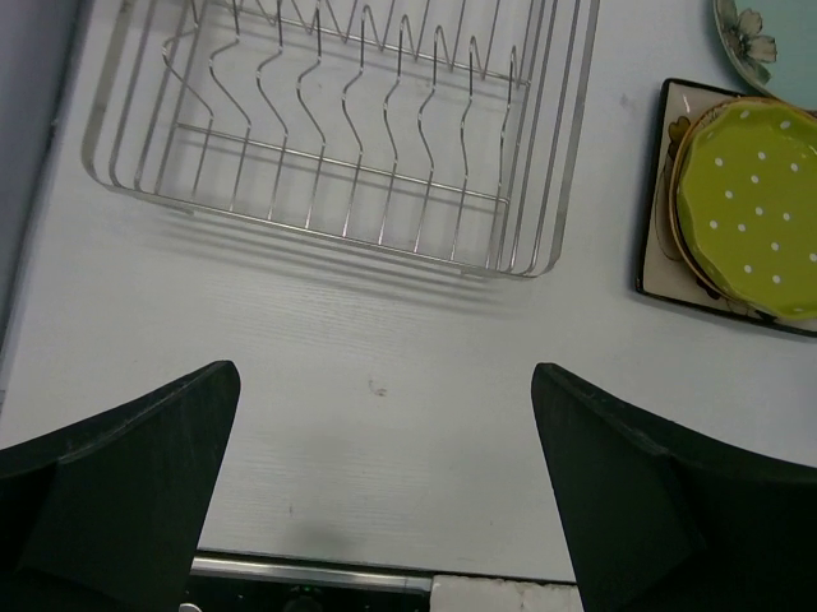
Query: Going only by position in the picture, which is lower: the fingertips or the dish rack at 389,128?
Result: the fingertips
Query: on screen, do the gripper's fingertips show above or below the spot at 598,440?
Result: above
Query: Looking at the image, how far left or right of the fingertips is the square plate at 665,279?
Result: right: 23.4 centimeters
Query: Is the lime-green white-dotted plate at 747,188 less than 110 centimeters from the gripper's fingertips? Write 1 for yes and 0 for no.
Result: 1
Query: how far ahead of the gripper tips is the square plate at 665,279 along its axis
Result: about 21.8 centimeters
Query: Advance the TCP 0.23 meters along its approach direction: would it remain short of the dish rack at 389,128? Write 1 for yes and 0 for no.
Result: 1
